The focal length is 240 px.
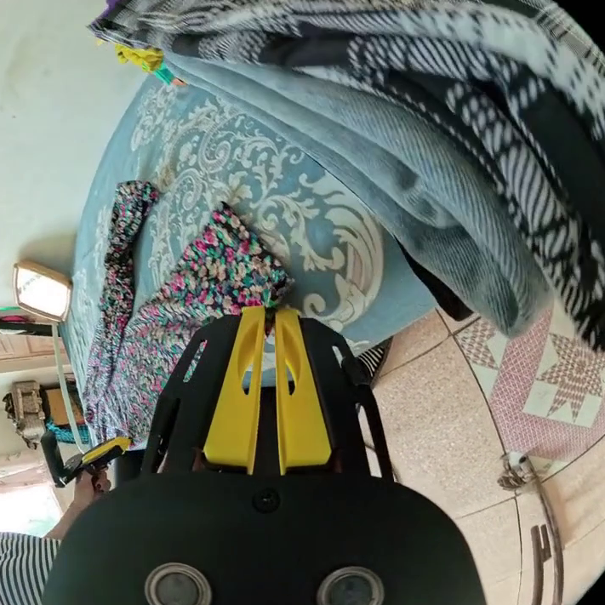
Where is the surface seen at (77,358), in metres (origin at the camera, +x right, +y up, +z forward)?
(-1.135, -0.274, 0.841)

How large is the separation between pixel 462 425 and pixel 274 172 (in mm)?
840

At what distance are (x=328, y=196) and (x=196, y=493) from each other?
0.212 meters

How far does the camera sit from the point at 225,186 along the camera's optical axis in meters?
0.265

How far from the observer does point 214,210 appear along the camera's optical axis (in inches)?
9.79

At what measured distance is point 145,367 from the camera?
0.361 metres

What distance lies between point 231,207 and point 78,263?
1058mm

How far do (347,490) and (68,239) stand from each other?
142.5cm

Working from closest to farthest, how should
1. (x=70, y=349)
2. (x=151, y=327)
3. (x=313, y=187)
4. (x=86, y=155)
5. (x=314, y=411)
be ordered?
(x=314, y=411)
(x=313, y=187)
(x=151, y=327)
(x=86, y=155)
(x=70, y=349)

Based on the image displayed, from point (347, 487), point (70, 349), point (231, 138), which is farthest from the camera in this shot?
point (70, 349)

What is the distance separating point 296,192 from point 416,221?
16.1cm

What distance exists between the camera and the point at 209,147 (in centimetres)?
28.5

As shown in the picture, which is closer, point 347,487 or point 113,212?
point 347,487

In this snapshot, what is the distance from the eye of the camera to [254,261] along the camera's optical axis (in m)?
0.222

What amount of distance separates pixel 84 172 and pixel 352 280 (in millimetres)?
1140

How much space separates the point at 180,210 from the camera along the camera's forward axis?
1.035 ft

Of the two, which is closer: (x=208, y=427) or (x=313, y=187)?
(x=208, y=427)

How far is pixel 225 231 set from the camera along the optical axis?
24.1cm

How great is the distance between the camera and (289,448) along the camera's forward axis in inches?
2.34

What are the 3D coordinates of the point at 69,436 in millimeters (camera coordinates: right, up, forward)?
(-2737, -1597, 1646)

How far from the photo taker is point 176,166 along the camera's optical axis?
0.329 metres

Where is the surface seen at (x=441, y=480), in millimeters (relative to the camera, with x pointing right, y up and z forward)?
(516, -602, 623)
